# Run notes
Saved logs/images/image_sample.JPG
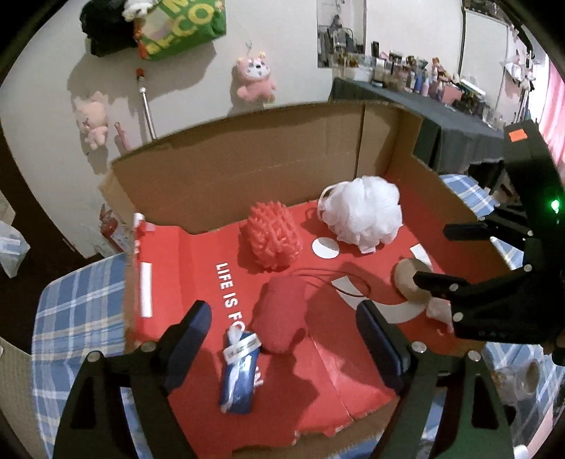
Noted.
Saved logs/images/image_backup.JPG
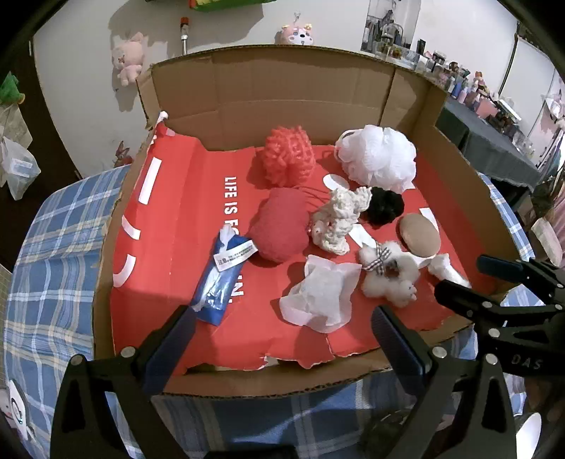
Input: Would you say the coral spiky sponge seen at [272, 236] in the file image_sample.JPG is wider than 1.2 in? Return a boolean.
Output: true
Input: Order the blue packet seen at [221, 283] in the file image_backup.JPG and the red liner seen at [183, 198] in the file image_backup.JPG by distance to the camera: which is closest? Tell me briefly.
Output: The blue packet is closer to the camera.
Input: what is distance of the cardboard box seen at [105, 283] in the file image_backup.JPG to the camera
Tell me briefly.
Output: Depth: 4.0 in.
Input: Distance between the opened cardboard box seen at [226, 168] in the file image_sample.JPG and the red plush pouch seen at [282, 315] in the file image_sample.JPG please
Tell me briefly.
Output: Around 6.2 in.
